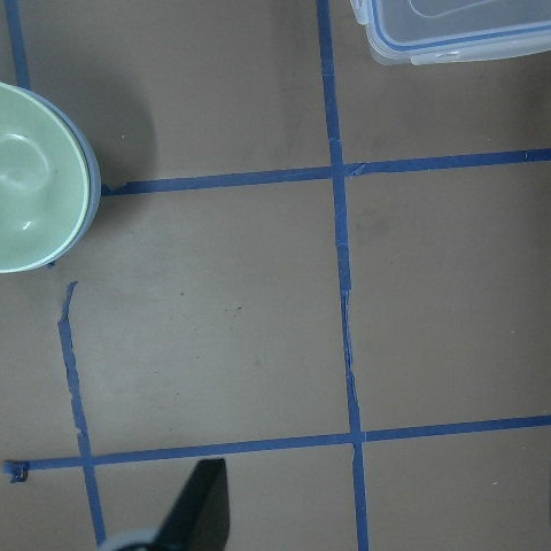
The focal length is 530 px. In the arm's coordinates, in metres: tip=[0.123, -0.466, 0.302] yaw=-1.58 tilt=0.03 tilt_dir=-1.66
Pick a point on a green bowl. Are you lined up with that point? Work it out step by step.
Green bowl: at (31, 163)
Going straight down, the gripper lands at: (350, 301)
Error right in the image: about -0.254 m
Error up in the image: about 0.123 m
Image right, in the arm's axes = (cos(yaw), sin(yaw)) = (cos(-1.58), sin(-1.58)) = (-0.009, -1.000)
Image up, in the arm's axes = (-sin(yaw), cos(yaw)) = (1.000, -0.009)
Move = error right * image right + error up * image up = -0.254 * (-0.009, -1.000) + 0.123 * (1.000, -0.009) = (0.125, 0.253) m
Target = tip + move = (0.123, -0.466) + (0.125, 0.253) = (0.248, -0.213) m
Distance to move = sqrt(0.125^2 + 0.253^2) = 0.282 m
Lined up (within 0.02 m)? 0.282 >= 0.02, so no
